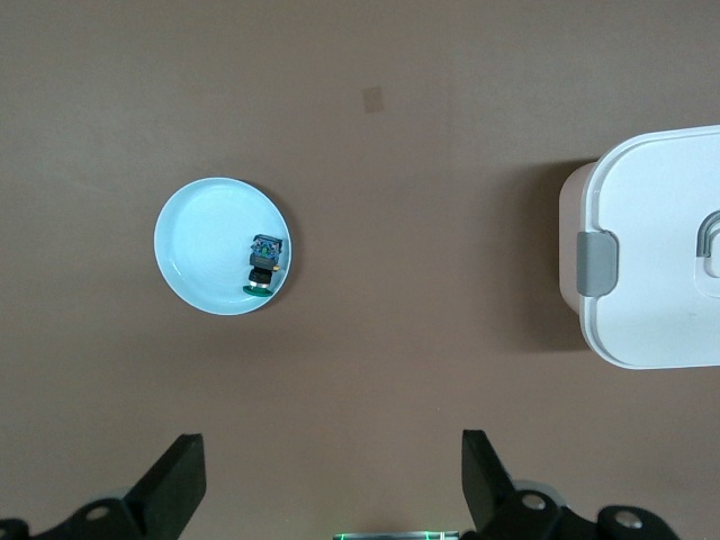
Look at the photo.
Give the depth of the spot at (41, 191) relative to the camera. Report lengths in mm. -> Depth: 590 mm.
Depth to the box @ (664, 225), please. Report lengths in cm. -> Roughly 40.6 cm from the viewpoint.
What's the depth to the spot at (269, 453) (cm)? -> I'd say 65.5 cm.
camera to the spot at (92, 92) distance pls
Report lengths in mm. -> Roughly 560 mm from the viewpoint.
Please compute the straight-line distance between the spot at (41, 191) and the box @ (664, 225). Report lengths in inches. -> 29.5 in
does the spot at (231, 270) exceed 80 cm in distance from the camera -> no
